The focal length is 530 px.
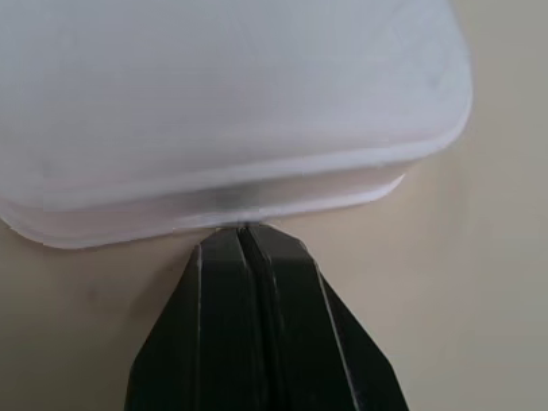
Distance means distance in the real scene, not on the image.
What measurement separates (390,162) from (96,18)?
57 millimetres

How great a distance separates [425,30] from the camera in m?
0.102

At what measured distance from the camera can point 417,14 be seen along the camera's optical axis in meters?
0.102

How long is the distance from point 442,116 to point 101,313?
0.069 metres

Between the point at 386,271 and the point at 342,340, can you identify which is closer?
the point at 342,340

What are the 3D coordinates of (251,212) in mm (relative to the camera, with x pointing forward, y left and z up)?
(96, 4, -1)

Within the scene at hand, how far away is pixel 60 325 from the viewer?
8.7 cm

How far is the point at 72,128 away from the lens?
0.082m

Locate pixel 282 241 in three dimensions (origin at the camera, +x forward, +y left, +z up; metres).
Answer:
(0.075, -0.001, -0.005)

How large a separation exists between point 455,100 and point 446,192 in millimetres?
21

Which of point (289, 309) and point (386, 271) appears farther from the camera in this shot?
point (386, 271)

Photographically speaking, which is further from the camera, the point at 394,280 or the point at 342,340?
the point at 394,280

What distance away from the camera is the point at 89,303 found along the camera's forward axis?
0.089m

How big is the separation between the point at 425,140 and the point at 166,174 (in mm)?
46

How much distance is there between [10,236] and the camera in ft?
0.291

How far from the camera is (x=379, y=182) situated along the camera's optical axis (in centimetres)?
10.4

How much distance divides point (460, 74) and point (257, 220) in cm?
4.6

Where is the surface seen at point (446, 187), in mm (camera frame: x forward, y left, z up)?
(113, -34, 4)

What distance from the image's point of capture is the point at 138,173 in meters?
0.083

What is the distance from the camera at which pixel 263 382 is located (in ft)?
0.192
